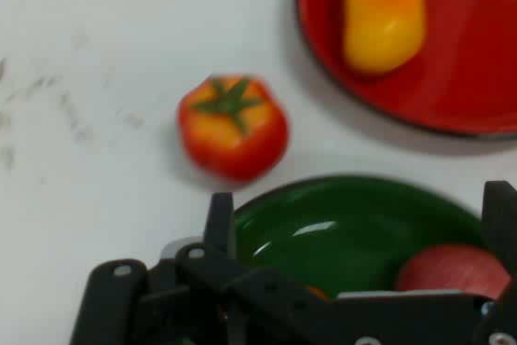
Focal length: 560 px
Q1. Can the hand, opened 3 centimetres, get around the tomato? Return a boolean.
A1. false

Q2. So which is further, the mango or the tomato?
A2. mango

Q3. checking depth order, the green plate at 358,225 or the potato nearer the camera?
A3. potato

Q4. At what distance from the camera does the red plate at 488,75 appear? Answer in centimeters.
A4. 42.4

